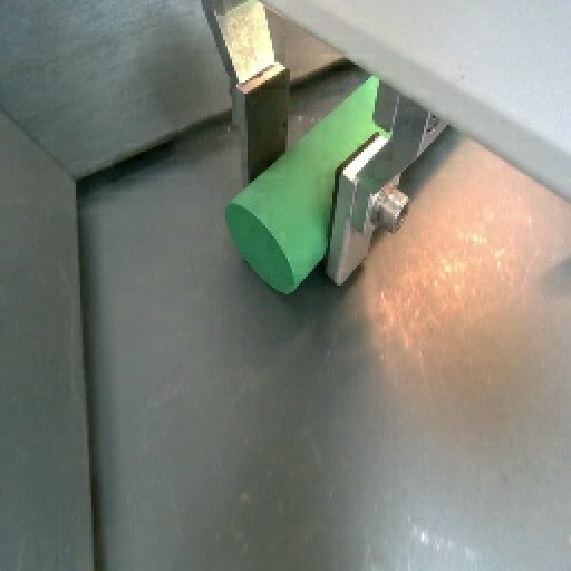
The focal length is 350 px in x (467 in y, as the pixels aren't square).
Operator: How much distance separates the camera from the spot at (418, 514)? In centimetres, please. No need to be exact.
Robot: Roughly 10 centimetres.
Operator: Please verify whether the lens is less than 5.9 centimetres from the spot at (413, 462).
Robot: nope
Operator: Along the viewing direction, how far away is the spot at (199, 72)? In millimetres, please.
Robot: That's 191 millimetres.
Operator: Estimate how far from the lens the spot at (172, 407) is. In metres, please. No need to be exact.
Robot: 0.13 metres from the camera.
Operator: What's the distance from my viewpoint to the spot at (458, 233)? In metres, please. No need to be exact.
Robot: Roughly 0.15 metres.
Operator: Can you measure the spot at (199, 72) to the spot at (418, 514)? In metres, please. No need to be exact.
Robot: It comes to 0.19 metres.
